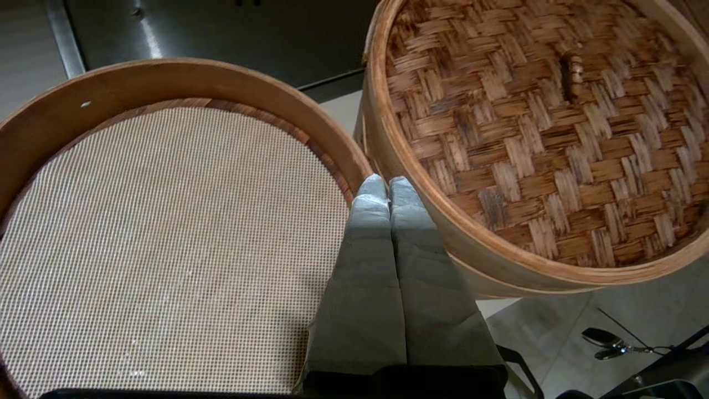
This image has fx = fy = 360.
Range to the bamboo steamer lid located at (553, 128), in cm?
23.6 cm.
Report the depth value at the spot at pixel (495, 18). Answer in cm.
25.9 cm.
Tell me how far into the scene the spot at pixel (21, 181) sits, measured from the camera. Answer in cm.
22.8 cm.
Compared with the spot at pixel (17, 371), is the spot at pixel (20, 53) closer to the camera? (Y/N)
N.
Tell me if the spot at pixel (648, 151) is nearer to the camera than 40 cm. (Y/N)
Y.
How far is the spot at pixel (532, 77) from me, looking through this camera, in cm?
24.5 cm.
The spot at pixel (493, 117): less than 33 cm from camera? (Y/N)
Y.
